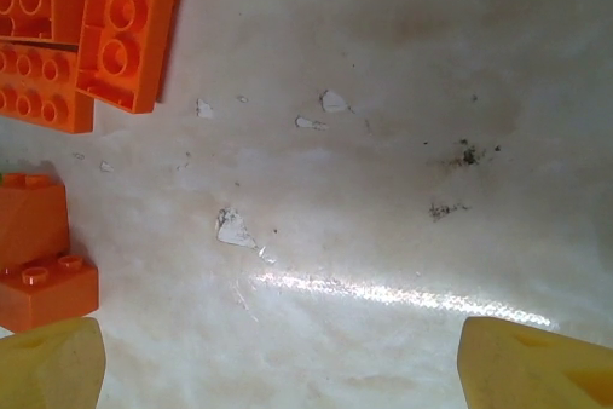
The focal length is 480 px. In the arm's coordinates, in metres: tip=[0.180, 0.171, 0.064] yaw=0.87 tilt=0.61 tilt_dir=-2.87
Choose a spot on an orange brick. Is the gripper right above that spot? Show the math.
Orange brick: pixel (56, 289)
Going straight down, the gripper lands at: (373, 259)
Error right in the image ≈ -0.120 m
Error up in the image ≈ -0.025 m
Image right, in the arm's axes = (cos(yaw), sin(yaw)) = (cos(0.87), sin(0.87)) = (0.645, 0.764)
Image up, in the arm's axes = (-sin(yaw), cos(yaw)) = (-0.764, 0.645)
Move = error right × image right + error up × image up = -0.120 × (0.645, 0.764) + (-0.025) × (-0.764, 0.645) = (-0.058, -0.108) m
New position = tip + move = (0.180, 0.171) + (-0.058, -0.108) = (0.122, 0.063) m
Length of the move = √((-0.058)² + (-0.108)²) = 0.123 m
Lined up (within 0.02 m)? 0.123 ≥ 0.02, so no
